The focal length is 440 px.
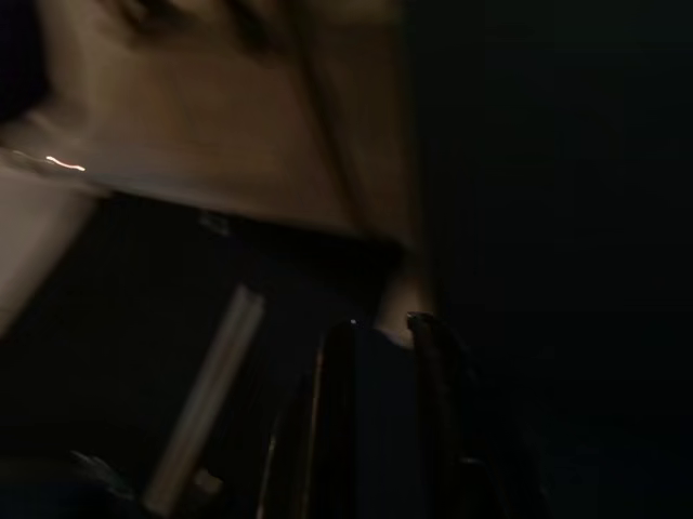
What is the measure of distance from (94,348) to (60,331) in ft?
0.317

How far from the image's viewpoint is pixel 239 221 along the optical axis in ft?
3.254

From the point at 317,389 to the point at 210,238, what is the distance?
0.953 m

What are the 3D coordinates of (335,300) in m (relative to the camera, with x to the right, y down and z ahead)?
(-0.024, 0.091, 0.876)

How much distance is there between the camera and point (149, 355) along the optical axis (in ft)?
2.937

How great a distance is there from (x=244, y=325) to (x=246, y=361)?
2.83 inches

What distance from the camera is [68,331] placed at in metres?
0.934

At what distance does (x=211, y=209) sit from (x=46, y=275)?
40.2 centimetres

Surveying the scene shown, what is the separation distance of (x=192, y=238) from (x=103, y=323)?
25.7 centimetres

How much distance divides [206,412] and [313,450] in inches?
33.60

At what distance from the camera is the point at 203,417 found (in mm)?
830

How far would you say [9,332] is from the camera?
948 mm

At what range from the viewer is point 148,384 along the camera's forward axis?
0.874 m

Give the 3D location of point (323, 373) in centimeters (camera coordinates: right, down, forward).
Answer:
(-0.5, 2.3, 8.5)

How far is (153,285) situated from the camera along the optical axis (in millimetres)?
952

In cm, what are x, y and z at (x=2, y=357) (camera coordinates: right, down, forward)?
(-72.9, 21.9, 92.8)

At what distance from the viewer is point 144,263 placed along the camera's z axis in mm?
977

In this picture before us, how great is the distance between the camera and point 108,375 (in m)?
0.889
